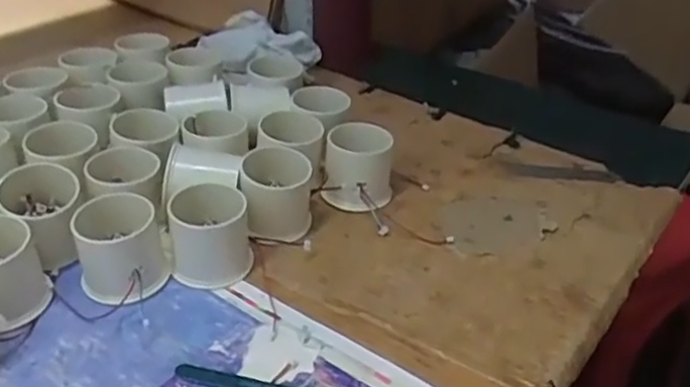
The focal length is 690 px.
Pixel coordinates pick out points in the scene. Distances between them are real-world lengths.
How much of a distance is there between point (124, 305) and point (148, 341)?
0.106 feet

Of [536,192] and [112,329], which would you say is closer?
[112,329]

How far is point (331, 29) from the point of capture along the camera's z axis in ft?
2.976

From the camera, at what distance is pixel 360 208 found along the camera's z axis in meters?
0.528

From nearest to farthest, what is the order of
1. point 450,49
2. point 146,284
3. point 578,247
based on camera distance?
1. point 146,284
2. point 578,247
3. point 450,49

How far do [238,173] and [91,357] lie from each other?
0.153 metres

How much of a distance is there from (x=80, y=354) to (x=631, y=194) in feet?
1.407

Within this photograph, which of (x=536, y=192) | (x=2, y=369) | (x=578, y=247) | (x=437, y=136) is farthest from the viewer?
(x=437, y=136)

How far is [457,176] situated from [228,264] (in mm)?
218

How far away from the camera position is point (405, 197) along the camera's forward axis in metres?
0.554

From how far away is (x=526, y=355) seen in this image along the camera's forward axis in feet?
1.361

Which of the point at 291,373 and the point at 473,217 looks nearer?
the point at 291,373

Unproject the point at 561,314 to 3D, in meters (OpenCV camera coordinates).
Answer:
(0.138, 0.078, 0.440)

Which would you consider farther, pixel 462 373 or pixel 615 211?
pixel 615 211

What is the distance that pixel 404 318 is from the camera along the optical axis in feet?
1.431

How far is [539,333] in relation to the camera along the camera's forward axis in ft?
1.410

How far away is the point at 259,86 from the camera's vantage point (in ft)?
1.964

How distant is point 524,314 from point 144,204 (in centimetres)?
25.5

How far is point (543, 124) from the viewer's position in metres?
0.762

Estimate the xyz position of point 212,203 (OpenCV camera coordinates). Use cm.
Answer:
(-8.9, 0.6, 46.5)

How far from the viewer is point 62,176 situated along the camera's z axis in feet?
1.526

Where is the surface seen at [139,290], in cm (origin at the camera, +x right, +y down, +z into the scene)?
(-12.9, 6.1, 43.4)

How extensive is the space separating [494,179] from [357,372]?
0.245 meters
